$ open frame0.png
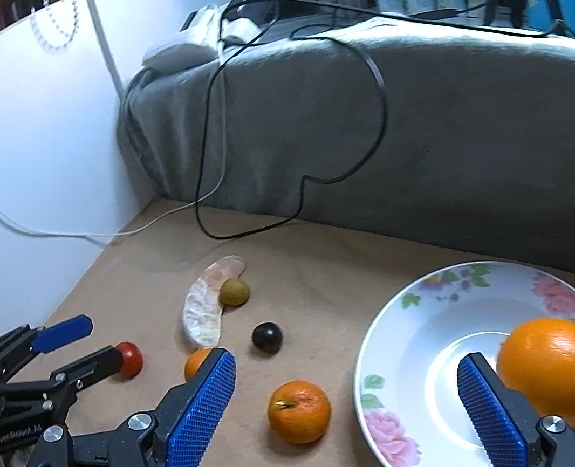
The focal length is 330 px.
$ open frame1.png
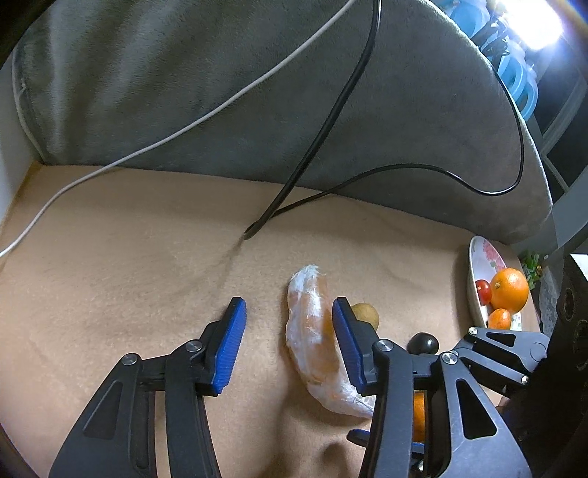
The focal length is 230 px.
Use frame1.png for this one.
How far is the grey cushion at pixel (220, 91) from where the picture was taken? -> ~10.4 cm
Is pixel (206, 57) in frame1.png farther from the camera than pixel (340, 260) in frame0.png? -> no
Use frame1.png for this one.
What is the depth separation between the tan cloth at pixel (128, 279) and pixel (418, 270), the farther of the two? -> ~7.3 cm
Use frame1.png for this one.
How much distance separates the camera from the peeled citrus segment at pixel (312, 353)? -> ~8.3 cm
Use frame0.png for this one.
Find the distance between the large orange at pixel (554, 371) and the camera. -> ~11.4 cm
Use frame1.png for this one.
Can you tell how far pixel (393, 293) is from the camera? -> ~13.8 cm
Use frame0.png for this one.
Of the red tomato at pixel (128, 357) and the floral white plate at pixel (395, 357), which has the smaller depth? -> the floral white plate
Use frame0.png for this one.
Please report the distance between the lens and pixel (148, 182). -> ~50.2 cm
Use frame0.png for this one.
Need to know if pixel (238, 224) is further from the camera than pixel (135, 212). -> no
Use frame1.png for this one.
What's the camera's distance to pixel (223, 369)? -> ~6.8 cm
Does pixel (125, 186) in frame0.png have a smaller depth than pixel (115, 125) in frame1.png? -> no
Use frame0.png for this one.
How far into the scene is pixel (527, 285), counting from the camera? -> ~19.4 cm
